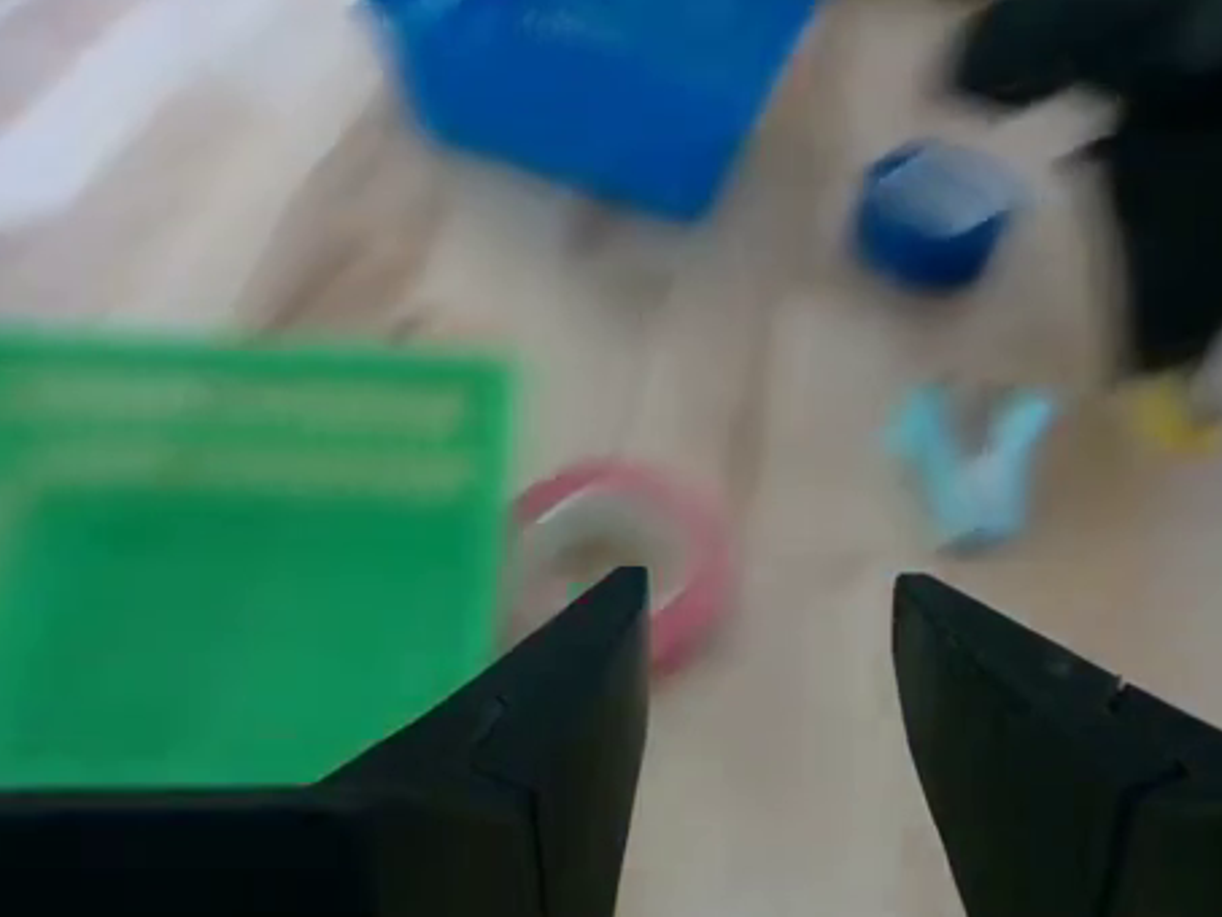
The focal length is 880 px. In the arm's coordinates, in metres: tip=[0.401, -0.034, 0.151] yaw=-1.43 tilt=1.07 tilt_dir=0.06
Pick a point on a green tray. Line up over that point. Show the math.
Green tray: at (165, 529)
Spot straight below the gripper: (646, 900)
Offset right in the image: about -0.144 m
Offset up in the image: about 0.089 m
Image right, in the arm's axes = (cos(yaw), sin(yaw)) = (cos(-1.43), sin(-1.43)) = (0.140, -0.990)
Image up, in the arm's axes = (-sin(yaw), cos(yaw)) = (0.990, 0.140)
Move = offset right * image right + offset up * image up = -0.144 * (0.140, -0.990) + 0.089 * (0.990, 0.140) = (0.068, 0.155) m
Target = tip + move = (0.401, -0.034) + (0.068, 0.155) = (0.469, 0.121) m
Length of the move = sqrt(0.068^2 + 0.155^2) = 0.169 m
Lined up to begin with (within 0.02 m)? 0.169 >= 0.02, so no
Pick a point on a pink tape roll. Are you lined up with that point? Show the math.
Pink tape roll: at (616, 503)
Spot straight below the gripper: (646, 900)
Offset right in the image: about -0.016 m
Offset up in the image: about 0.098 m
Image right, in the arm's axes = (cos(yaw), sin(yaw)) = (cos(-1.43), sin(-1.43)) = (0.140, -0.990)
Image up, in the arm's axes = (-sin(yaw), cos(yaw)) = (0.990, 0.140)
Move = offset right * image right + offset up * image up = -0.016 * (0.140, -0.990) + 0.098 * (0.990, 0.140) = (0.095, 0.030) m
Target = tip + move = (0.401, -0.034) + (0.095, 0.030) = (0.496, -0.004) m
Length of the move = sqrt(0.095^2 + 0.030^2) = 0.100 m
Lined up (within 0.02 m)? 0.100 >= 0.02, so no
